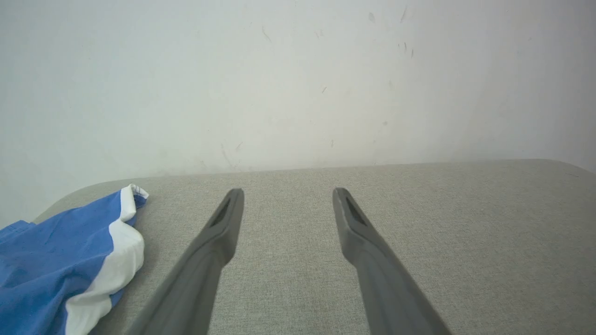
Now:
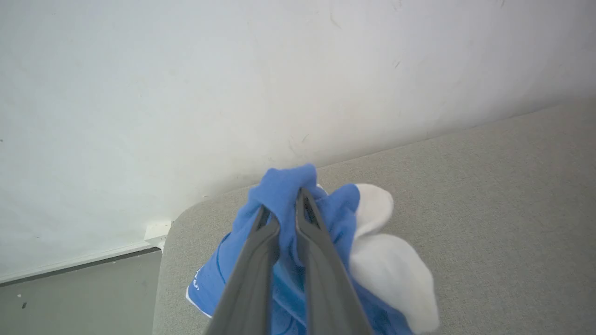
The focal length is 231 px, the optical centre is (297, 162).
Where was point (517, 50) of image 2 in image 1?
[402, 81]
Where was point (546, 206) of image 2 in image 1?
[431, 198]
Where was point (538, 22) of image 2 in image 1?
[413, 57]
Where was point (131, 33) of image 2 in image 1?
[73, 20]
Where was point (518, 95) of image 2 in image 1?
[420, 128]
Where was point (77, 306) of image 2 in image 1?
out of view
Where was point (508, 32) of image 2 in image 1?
[389, 63]
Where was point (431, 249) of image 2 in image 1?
[300, 223]
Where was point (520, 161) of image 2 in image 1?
[414, 170]
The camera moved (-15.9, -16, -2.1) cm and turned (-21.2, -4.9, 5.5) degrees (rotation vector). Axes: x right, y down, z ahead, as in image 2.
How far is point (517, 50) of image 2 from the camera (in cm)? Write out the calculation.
Match in image 1: (402, 81)
Lens distortion: too large to triangulate
Depth by eye ≈ 39.7 cm
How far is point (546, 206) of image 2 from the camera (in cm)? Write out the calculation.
Match in image 1: (431, 198)
Lens distortion: too large to triangulate
Depth by eye ≈ 34.0 cm
